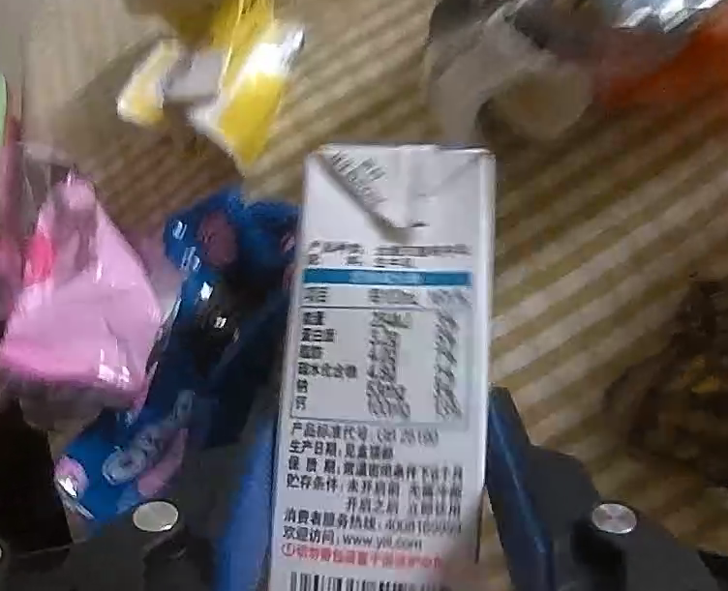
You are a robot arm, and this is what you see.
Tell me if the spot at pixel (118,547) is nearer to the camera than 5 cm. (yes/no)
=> No
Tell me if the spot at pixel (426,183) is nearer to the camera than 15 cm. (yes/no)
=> Yes
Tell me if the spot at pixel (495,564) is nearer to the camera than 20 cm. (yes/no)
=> Yes
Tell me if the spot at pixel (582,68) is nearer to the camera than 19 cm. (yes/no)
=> Yes
